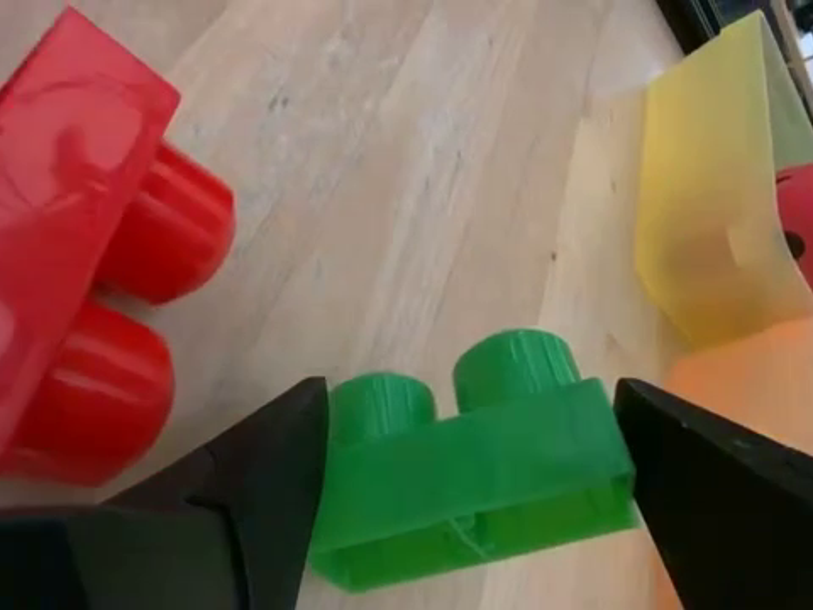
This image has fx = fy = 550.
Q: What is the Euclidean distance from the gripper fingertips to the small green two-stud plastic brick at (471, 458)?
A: 1.9 centimeters
